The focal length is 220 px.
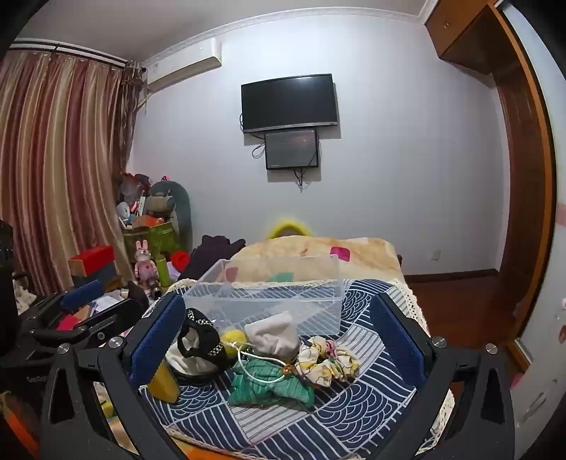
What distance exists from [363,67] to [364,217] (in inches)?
48.68

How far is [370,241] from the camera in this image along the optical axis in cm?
93.3

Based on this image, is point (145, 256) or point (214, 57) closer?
point (145, 256)

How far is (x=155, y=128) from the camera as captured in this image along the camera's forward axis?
1.763 meters

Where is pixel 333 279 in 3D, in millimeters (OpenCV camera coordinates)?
(119, 93, 445)

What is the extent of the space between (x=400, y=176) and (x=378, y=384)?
160.8cm

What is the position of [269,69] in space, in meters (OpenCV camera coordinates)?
(-0.065, -1.358, 1.421)

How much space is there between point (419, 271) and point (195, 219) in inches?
80.87

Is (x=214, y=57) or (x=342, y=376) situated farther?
(x=214, y=57)

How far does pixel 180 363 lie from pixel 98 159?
76.90 inches

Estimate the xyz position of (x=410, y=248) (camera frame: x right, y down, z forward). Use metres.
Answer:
(1.093, 0.110, 1.554)

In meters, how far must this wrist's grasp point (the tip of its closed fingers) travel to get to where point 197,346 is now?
0.168

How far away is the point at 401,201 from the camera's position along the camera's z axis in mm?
1479

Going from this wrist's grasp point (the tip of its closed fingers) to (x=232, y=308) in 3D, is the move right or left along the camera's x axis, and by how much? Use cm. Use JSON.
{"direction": "left", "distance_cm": 6.8}

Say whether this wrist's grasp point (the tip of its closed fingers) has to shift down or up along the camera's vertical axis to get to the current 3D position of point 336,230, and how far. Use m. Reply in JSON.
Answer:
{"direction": "up", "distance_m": 0.072}

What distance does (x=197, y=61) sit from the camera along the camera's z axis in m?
1.381

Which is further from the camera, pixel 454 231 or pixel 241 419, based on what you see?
pixel 454 231

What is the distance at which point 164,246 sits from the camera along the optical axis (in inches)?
63.56

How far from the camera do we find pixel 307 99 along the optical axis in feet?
4.539

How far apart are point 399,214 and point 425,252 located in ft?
1.385

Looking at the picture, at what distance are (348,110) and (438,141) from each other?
2.553ft

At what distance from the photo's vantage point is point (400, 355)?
0.073 metres

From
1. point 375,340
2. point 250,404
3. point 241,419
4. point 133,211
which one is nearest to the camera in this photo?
point 241,419

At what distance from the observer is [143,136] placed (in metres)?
1.814

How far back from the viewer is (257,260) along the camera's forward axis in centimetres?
46.0

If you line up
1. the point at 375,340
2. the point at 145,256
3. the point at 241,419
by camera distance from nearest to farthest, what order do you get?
the point at 241,419, the point at 375,340, the point at 145,256

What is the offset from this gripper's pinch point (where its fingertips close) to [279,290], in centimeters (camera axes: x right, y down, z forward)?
(0.4, 8.2, 33.0)
